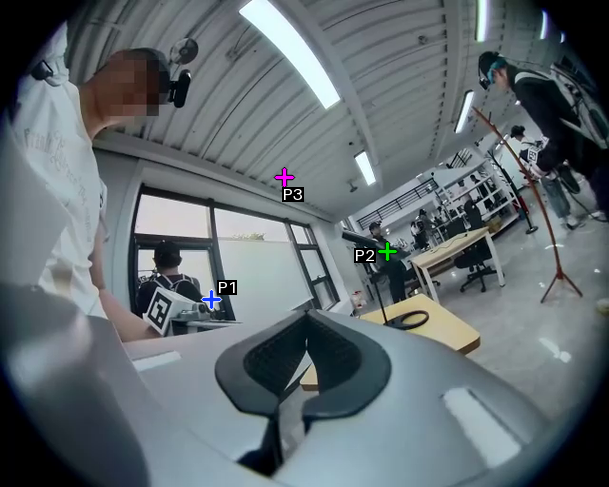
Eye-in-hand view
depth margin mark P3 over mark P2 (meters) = 1.84
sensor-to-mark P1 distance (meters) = 1.33
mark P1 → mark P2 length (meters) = 1.68
